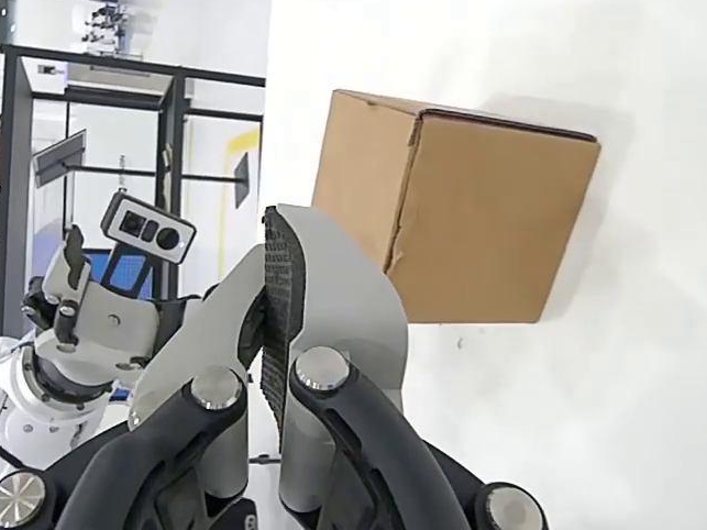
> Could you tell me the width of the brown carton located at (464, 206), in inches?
Around 4.4 inches
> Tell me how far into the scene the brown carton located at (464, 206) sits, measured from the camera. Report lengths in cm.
Around 19.7 centimeters
